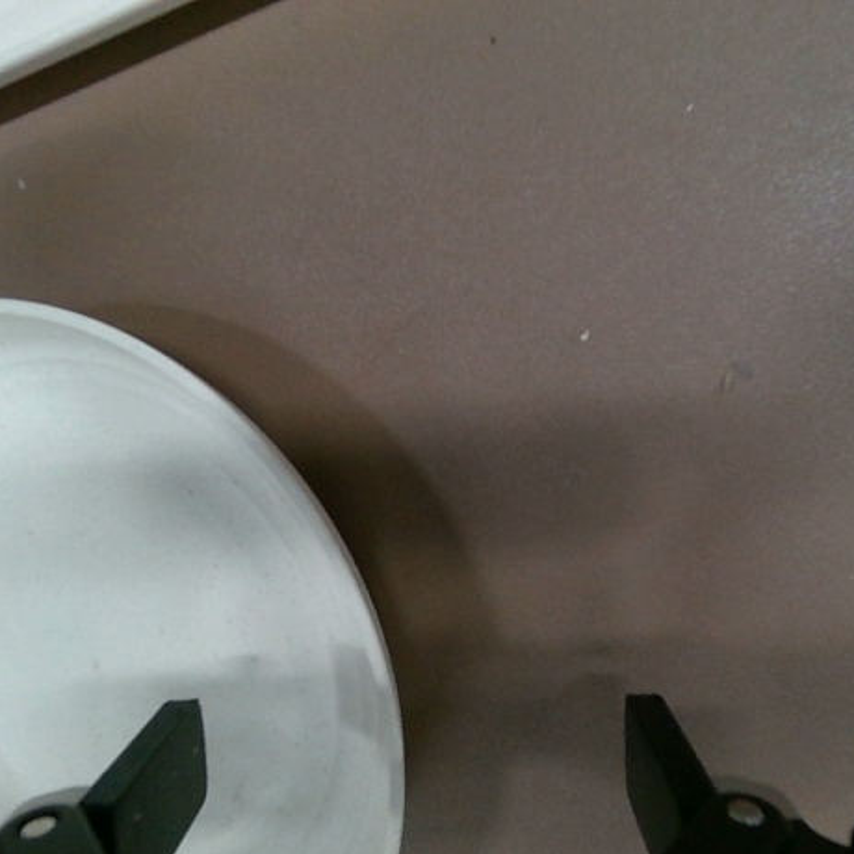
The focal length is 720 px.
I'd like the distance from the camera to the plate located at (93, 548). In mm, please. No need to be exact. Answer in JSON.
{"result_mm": 189}
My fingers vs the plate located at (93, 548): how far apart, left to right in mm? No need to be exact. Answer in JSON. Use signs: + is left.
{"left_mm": 86}
